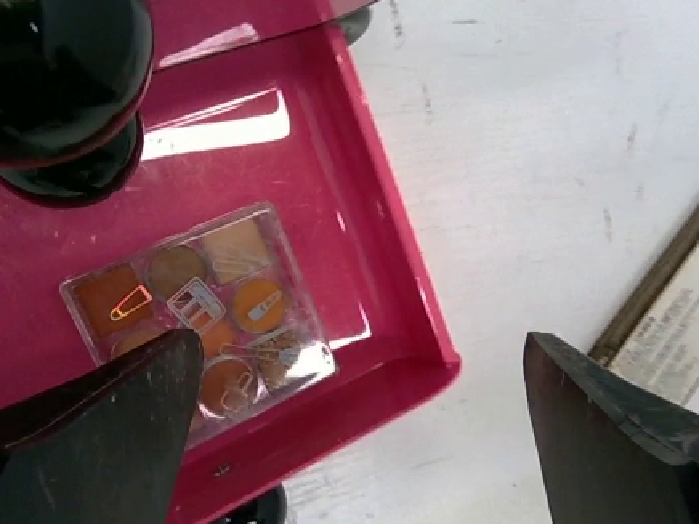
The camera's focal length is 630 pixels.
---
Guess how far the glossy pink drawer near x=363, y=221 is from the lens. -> about 22.3 cm
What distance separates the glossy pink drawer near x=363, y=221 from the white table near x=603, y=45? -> about 15.3 cm
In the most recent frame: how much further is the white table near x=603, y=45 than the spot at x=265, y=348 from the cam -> about 6.6 cm
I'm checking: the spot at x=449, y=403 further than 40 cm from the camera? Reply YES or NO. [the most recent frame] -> NO
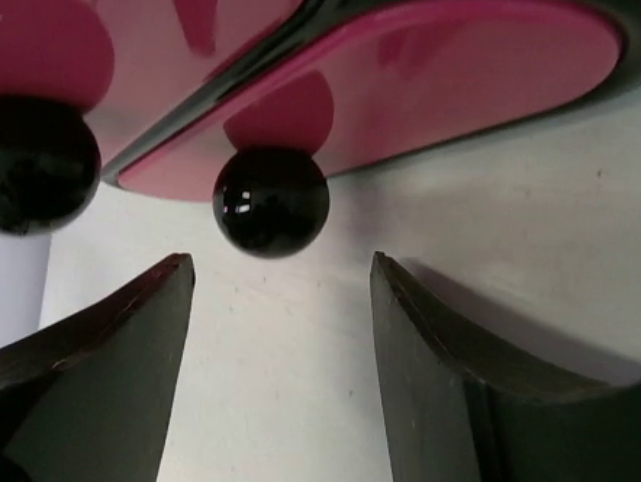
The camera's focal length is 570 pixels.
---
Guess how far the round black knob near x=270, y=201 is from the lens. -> about 13.8 cm
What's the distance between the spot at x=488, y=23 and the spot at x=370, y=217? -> about 9.5 cm
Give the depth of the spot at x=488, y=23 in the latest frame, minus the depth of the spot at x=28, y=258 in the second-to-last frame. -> -12.4 cm
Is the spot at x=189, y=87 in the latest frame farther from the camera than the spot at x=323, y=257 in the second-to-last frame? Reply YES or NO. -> NO
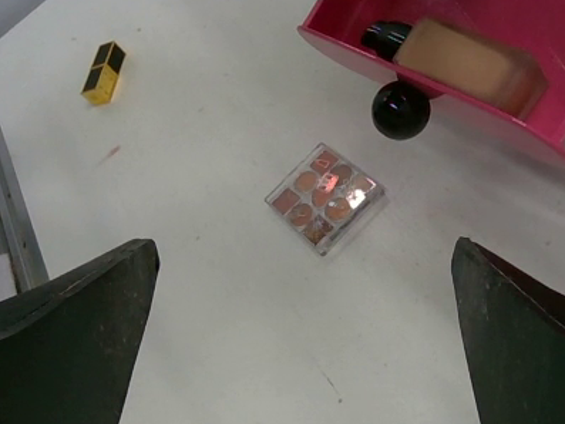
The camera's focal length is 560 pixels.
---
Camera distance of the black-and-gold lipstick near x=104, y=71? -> about 62.1 cm
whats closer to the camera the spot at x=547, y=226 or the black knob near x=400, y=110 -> the black knob near x=400, y=110
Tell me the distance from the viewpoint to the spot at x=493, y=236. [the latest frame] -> about 34.6 cm
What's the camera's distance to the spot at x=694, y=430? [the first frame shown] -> about 8.3 cm
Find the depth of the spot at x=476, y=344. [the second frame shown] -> about 9.2 cm
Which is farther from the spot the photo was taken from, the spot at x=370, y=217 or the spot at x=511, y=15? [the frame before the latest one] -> the spot at x=370, y=217
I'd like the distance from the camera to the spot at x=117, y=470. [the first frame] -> about 10.7 cm
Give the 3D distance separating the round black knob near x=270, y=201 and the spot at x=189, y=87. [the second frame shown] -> about 4.1 cm
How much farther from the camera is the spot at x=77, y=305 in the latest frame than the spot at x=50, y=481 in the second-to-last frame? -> 3.9 cm
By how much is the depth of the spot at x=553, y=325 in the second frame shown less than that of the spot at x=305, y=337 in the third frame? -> 25.9 cm
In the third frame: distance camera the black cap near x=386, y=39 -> about 29.5 cm
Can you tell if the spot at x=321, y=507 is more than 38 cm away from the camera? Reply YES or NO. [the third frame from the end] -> NO
